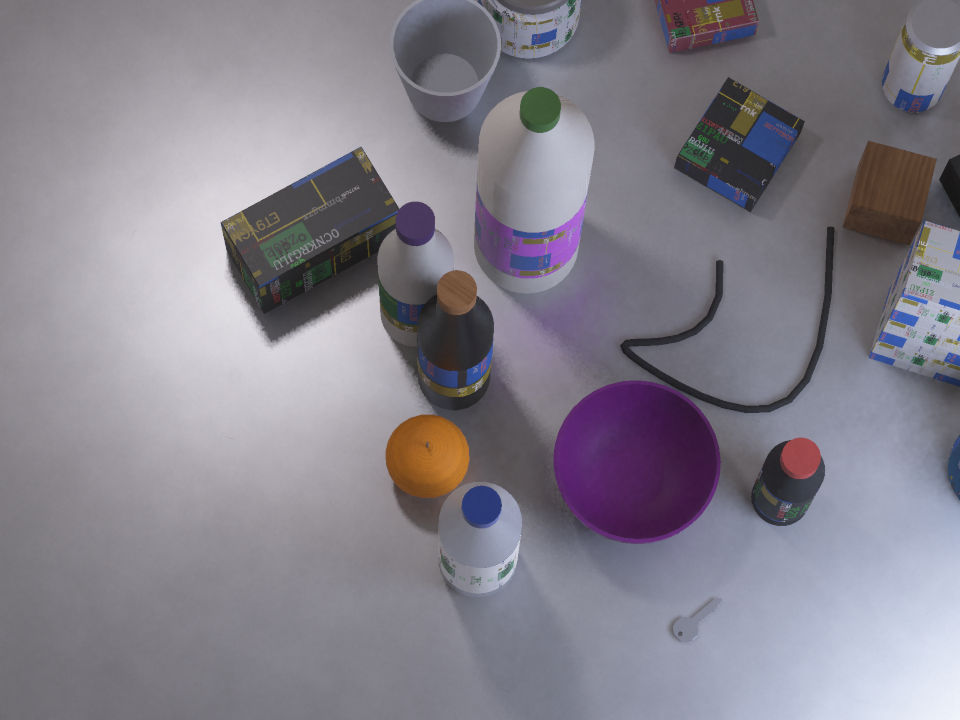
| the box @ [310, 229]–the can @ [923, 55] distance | 0.52 metres |
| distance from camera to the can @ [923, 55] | 2.28 metres |
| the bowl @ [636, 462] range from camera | 2.30 metres |
